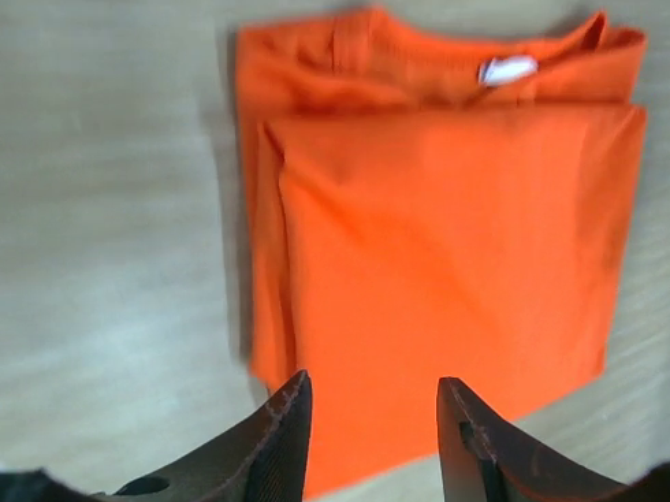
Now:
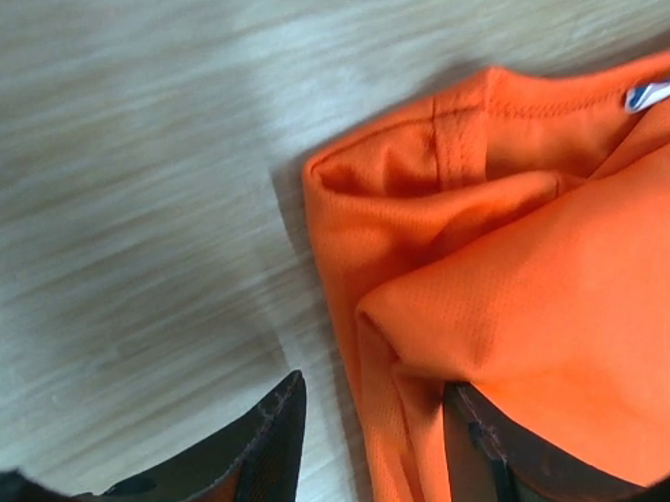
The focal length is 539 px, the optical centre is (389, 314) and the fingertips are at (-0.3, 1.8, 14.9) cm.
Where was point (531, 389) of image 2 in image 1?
[379, 230]
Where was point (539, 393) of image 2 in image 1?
[386, 237]
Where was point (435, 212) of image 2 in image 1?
[325, 82]
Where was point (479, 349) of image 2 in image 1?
[343, 176]
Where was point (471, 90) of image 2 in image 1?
[361, 18]
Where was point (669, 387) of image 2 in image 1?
[495, 290]
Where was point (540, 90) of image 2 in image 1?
[411, 38]
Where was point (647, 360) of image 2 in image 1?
[476, 255]
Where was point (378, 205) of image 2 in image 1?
[286, 65]
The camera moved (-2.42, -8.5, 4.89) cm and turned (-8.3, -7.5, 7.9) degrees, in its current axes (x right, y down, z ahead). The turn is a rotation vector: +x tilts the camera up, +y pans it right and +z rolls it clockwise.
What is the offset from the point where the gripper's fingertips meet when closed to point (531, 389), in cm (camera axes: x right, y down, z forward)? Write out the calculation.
In image 1: (379, 230)
Lens distortion: small
With the camera's turn undone = (379, 230) rotated by (8.3, 7.5, -7.9) degrees = (433, 144)
Shift in y = 144 − 389 = -245 px
Pixels from centre = 144 − 314 = -170 px
Depth = (focal length × move down − pixels from centre × move ahead) / shift = (539 × (-8.5) − (-170) × 4.89) / (-245) = (-4581.5 − (-831.3)) / (-245) = -3750.2 / (-245) = 15.3 cm
Right of the camera = (x − centre x) × depth / focal length = (531 − 389) × 15.3 / 539 = 4.0 cm
Down from the camera = (y − centre y) × depth / focal length = (389 − 314) × 15.3 / 539 = 2.1 cm
From the fingertips = (right, down, depth) − fingertips = (4.0, 2.1, 15.3) − (-0.3, 1.8, 14.9) = (4.3, 0.3, 0.4) cm
Between the fingers? maybe
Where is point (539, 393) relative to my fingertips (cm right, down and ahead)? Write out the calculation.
In image 1: (386, 237)
Lens distortion: small
With the camera's turn undone = (386, 237) rotated by (8.3, 7.5, -7.9) degrees = (441, 151)
Shift in y = 151 − 393 = -242 px
Pixels from centre = 151 − 314 = -163 px
Depth = (focal length × move down − pixels from centre × move ahead) / shift = (539 × (-8.5) − (-163) × 4.89) / (-242) = (-4581.5 − (-797.07)) / (-242) = -3784.43 / (-242) = 15.6 cm
Right of the camera = (x − centre x) × depth / focal length = (539 − 389) × 15.6 / 539 = 4.3 cm
Down from the camera = (y − centre y) × depth / focal length = (393 − 314) × 15.6 / 539 = 2.3 cm
From the fingertips = (right, down, depth) − fingertips = (4.3, 2.3, 15.6) − (-0.3, 1.8, 14.9) = (4.6, 0.5, 0.7) cm
Between the fingers? maybe
